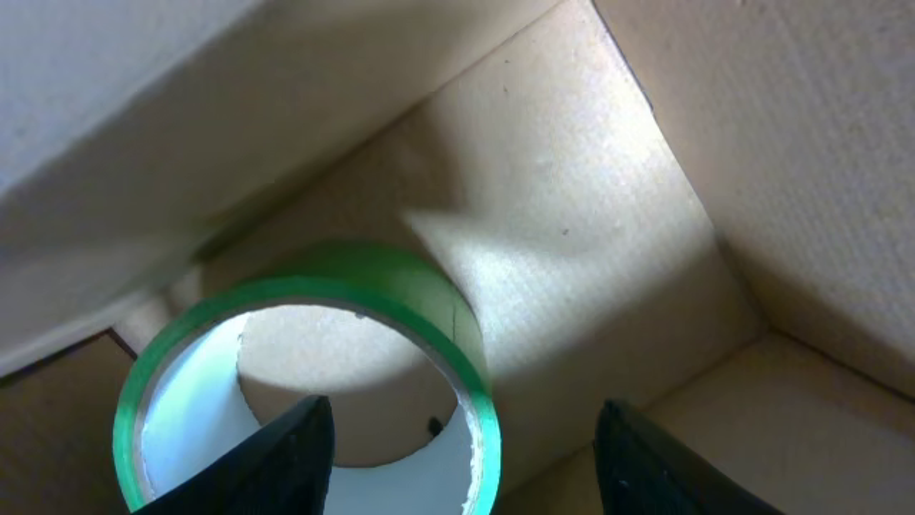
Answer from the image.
Question: left or right of the gripper, the tape roll?
Answer: For the tape roll, it's left.

Question: What forward advance puts the fingertips level with the tape roll? Use centimetres. No need to be exact.
Answer: 2 cm forward.

